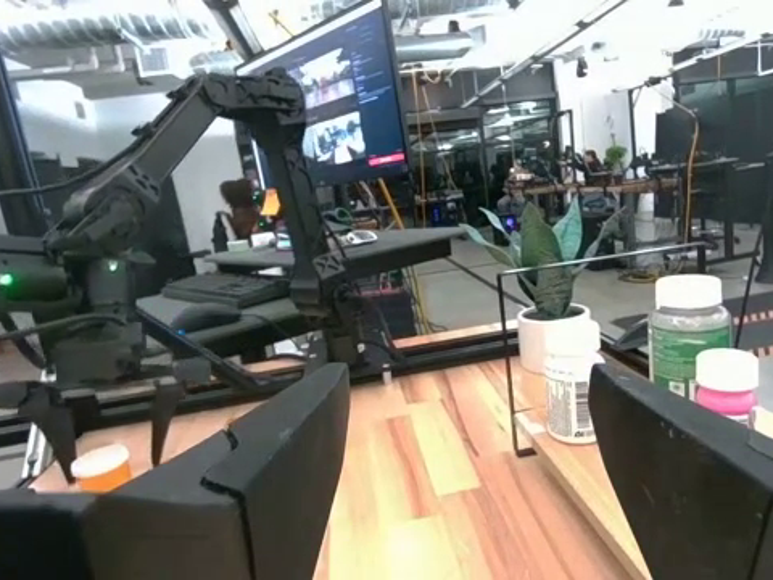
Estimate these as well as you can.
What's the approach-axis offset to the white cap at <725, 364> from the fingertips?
21.9 cm

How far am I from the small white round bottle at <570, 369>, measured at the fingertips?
31.8 cm

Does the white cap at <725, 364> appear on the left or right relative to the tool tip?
right

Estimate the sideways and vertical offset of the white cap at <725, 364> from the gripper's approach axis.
19.4 cm right; 11.6 cm down

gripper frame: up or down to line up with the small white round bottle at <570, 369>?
down

